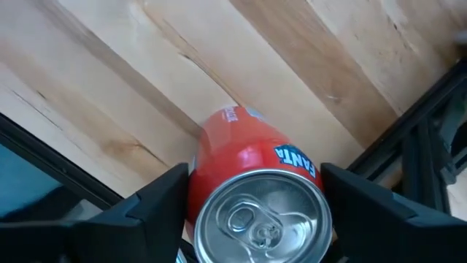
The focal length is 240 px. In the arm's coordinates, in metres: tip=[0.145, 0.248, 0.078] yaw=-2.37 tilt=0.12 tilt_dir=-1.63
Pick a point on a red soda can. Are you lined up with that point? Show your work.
Red soda can: pixel (255, 193)
Going straight down, the gripper lands at: (261, 173)
Gap right in the image ≈ -0.006 m
Gap up in the image ≈ 0.005 m, ignoring height (the point only appears below the landing spot because of the viewpoint)
Image right, in the arm's axes = (cos(yaw), sin(yaw)) = (cos(-2.37), sin(-2.37)) = (-0.717, -0.697)
Image up, in the arm's axes = (-sin(yaw), cos(yaw)) = (0.697, -0.717)
Move = gap right · image right + gap up · image up = -0.006 · (-0.717, -0.697) + 0.005 · (0.697, -0.717) = (0.008, 0.001) m
New position = tip + move = (0.145, 0.248) + (0.008, 0.001) = (0.153, 0.249) m
Length of the move = √(0.008² + 0.001²) = 0.008 m
Lined up (within 0.02 m)? 0.008 < 0.02, so yes
